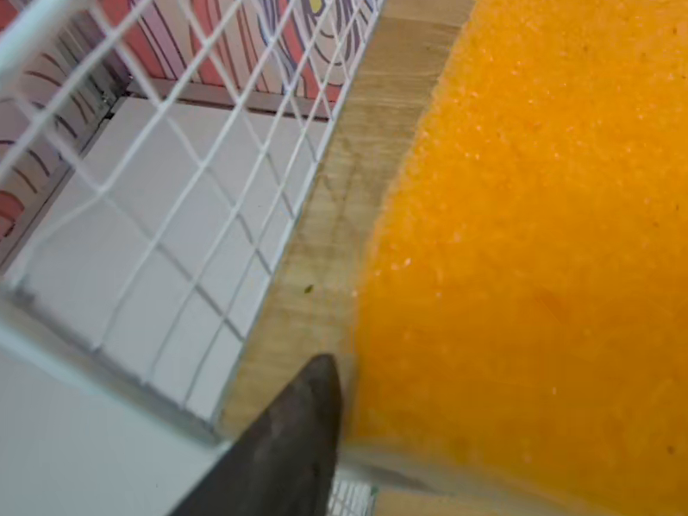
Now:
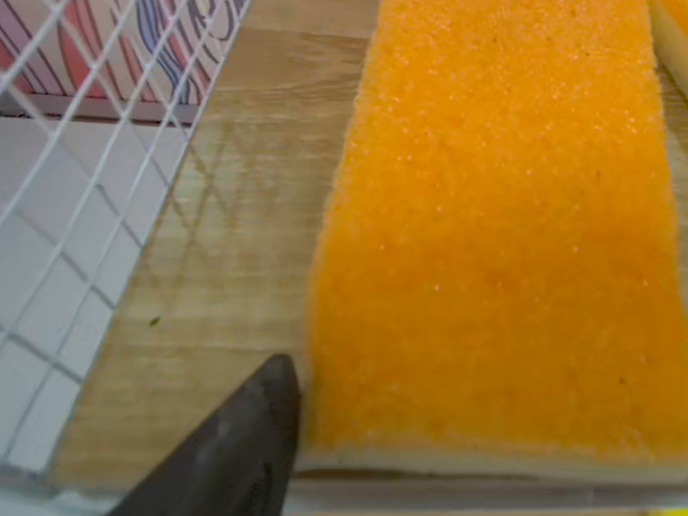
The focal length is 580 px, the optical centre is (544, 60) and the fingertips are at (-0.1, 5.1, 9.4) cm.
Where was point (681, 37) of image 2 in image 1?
out of view
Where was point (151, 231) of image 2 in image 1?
[304, 203]
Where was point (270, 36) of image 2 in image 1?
[409, 25]
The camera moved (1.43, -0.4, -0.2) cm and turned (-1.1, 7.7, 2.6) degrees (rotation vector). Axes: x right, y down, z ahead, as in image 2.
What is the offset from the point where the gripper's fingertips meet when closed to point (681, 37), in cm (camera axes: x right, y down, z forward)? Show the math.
In image 1: out of view, so can't triangulate
Depth by eye ~ 15.6 cm
Right of the camera = (x - centre x) * depth / focal length = (681 - 544) * 15.6 / 580 = 3.7 cm
Down from the camera = (y - centre y) * depth / focal length = (37 - 60) * 15.6 / 580 = -0.6 cm
Offset = (right, down, depth) - fingertips = (3.7, -0.6, 15.6) - (-0.1, 5.1, 9.4) = (3.8, -5.7, 6.2) cm
If I closed now, would that point be between the fingertips? no
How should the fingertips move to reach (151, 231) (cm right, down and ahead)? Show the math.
In image 1: (304, 203)
Lens distortion: small
With the camera's turn undone = (304, 203) rotated by (1.1, -7.7, -2.6) degrees = (215, 214)
Shift in x = 215 - 151 = 64 px
Pixels from centre = 215 - 544 = -329 px
Depth = (focal length * move right - pixels from centre * move ahead) / shift = (580 * 1.43 - (-329) * (-0.2)) / 64 = (829.4 - 65.8) / 64 = 763.6 / 64 = 11.9 cm
Right of the camera ~ -8.1 cm
Down from the camera ~ 3.3 cm
Offset = (right, down, depth) - fingertips = (-8.1, 3.3, 11.9) - (-0.1, 5.1, 9.4) = (-8.0, -1.8, 2.5) cm
If I closed now, would that point be between the fingertips? no
